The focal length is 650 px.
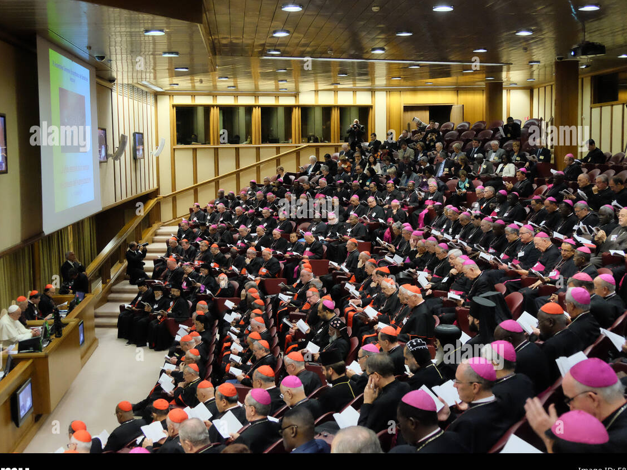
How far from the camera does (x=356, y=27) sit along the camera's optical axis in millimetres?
9735

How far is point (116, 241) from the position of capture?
603 inches

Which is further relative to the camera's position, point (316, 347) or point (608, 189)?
point (608, 189)

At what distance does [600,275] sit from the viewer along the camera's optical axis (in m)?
5.70

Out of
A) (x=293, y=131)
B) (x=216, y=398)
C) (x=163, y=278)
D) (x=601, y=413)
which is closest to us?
(x=601, y=413)

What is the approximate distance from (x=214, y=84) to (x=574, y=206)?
1139cm

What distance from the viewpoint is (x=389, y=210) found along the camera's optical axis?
40.5 feet

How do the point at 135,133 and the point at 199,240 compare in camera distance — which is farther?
the point at 135,133

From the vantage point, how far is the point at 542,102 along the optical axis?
21470 mm

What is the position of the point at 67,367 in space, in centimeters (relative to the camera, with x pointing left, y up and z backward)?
(347, -187, -910)

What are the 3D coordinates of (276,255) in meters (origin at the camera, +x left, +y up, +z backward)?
(0.66, -0.38, -11.65)

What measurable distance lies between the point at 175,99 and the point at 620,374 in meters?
18.2

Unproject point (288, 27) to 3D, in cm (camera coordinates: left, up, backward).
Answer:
(38, 307, -958)

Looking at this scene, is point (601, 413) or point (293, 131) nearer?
point (601, 413)

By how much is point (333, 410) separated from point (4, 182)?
590 cm

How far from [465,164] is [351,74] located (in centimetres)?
416

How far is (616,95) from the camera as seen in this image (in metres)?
16.7

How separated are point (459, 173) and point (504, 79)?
732 centimetres

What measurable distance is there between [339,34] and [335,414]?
7.49 metres

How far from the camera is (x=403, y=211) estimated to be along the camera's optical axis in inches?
466

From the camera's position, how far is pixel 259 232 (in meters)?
12.9

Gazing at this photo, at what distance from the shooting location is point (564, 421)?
9.09 feet
